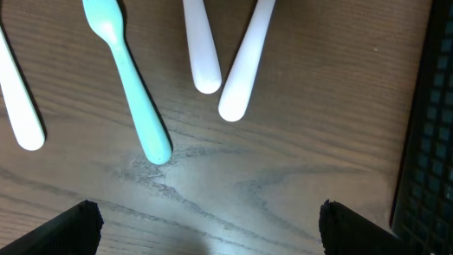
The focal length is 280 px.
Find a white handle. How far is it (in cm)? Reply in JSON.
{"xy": [203, 61], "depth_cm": 21.5}
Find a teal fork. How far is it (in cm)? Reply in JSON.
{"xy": [102, 9], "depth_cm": 20.7}
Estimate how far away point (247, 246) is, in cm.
25.3
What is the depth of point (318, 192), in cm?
24.4
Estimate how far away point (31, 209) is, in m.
0.247
